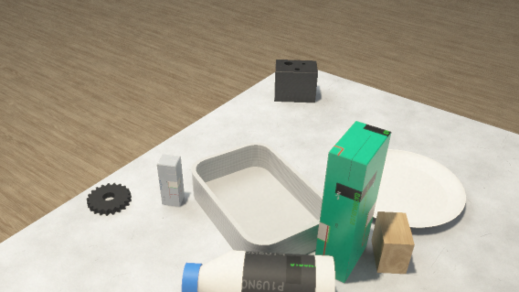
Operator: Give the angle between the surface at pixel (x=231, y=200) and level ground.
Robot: 0°.
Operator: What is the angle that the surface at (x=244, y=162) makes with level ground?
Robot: 90°.
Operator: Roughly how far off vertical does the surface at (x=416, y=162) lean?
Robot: 62°.
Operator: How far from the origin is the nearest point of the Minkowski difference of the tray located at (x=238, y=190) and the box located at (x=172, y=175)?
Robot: 0.4 in.
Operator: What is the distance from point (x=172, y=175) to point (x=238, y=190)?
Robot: 3.3 in.
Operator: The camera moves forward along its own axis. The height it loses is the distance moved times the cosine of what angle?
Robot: 55°.
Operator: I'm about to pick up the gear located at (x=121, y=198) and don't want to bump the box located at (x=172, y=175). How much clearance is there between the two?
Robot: 1.4 in.
